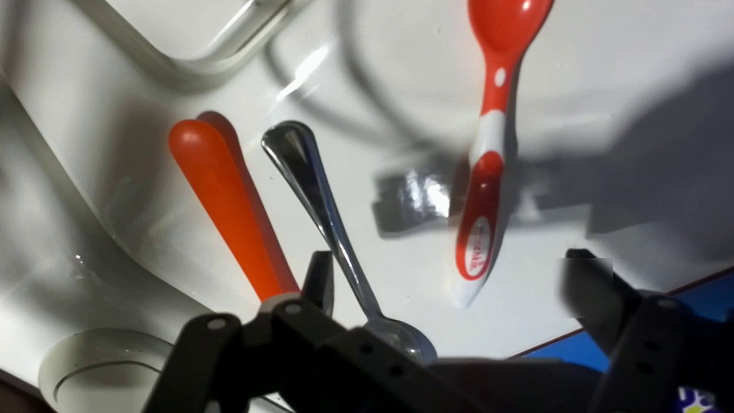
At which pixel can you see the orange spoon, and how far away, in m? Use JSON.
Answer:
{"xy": [232, 210], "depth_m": 0.188}

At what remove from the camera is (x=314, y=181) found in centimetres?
18.3

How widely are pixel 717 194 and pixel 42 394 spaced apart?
15.92 inches

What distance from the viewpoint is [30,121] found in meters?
0.210

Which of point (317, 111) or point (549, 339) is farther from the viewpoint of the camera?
point (549, 339)

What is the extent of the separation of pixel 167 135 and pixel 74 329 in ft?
0.467

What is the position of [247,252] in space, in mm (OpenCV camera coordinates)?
(-56, 22, 200)

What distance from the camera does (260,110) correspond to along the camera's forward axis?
0.170m

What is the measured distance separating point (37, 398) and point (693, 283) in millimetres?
408

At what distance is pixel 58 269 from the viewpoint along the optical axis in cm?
22.5

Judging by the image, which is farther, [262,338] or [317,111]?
[317,111]

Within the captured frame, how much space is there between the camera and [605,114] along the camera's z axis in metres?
0.159

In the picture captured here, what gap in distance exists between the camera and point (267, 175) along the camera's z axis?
0.602 feet

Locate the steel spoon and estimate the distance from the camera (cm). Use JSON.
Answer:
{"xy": [339, 242], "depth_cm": 20.3}

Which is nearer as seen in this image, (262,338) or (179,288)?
(262,338)

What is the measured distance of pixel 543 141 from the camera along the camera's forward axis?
0.167m

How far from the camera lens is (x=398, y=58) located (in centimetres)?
15.2

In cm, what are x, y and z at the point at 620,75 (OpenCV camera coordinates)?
(8.9, -4.6, 15.0)

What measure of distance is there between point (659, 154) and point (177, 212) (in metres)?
0.205

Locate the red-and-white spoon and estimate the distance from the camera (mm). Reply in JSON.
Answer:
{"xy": [489, 137], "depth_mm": 164}
